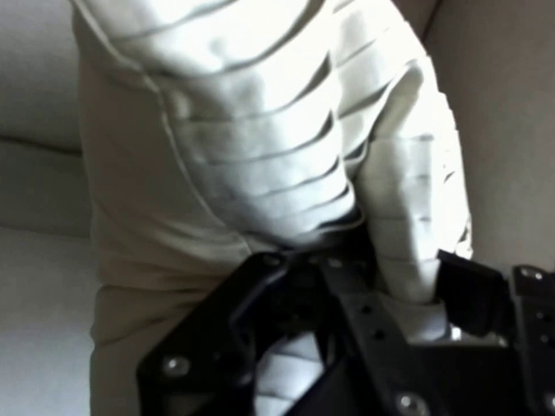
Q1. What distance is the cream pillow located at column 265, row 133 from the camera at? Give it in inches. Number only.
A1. 4.0

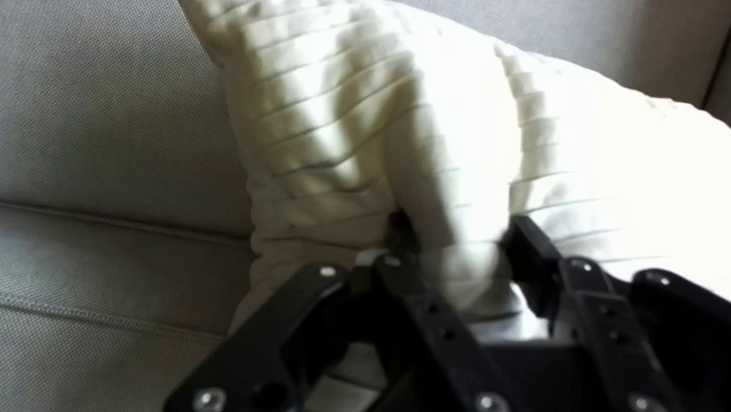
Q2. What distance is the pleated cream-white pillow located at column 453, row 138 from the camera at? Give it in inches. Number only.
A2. 5.6

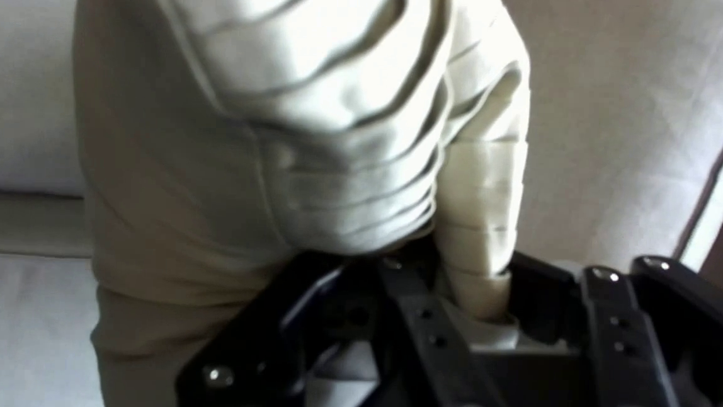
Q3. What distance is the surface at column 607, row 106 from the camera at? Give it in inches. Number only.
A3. 16.8

